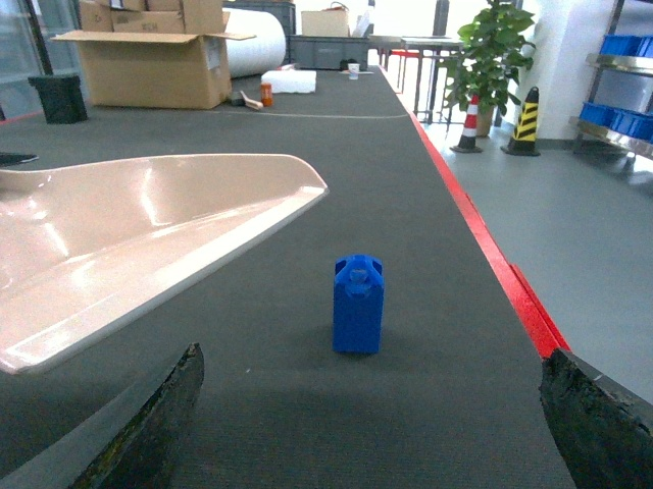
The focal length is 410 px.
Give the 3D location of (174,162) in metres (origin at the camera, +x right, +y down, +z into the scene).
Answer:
(-0.127, -0.074, 0.325)

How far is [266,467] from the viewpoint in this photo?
11.76 inches

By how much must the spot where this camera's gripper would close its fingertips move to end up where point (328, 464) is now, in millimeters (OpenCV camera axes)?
(-13, 134, 200)

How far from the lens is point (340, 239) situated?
2.039 feet

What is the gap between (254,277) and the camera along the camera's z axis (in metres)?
0.519

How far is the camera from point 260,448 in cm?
31.1

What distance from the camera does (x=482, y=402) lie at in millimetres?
350

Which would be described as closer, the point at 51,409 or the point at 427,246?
the point at 51,409

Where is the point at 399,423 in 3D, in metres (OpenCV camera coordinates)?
(0.054, 0.139, 0.332)

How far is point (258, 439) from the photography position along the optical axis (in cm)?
31.8

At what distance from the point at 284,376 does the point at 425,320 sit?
0.557ft

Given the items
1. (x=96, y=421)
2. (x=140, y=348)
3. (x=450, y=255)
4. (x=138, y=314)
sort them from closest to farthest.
(x=96, y=421) → (x=138, y=314) → (x=140, y=348) → (x=450, y=255)

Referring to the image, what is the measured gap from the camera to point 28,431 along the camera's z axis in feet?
1.056

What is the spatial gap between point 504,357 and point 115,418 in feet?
1.290

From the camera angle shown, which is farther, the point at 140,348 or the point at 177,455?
the point at 140,348

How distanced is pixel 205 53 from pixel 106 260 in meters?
1.377

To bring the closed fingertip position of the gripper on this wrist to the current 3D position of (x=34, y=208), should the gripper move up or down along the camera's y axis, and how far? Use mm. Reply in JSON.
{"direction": "up", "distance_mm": 56}

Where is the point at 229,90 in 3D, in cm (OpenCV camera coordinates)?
(-43.6, -68.4, 168.1)

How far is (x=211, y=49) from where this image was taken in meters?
1.469

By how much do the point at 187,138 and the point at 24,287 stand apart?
98.1 centimetres

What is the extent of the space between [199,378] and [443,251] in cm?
53.4

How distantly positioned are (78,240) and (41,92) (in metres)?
1.246

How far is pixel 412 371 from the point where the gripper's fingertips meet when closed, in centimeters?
30.0

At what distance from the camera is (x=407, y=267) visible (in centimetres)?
55.2

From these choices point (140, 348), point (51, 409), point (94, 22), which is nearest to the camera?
point (51, 409)

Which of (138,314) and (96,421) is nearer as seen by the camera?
(96,421)

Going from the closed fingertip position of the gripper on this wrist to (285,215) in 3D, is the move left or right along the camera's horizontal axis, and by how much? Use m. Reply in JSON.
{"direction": "left", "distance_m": 0.040}
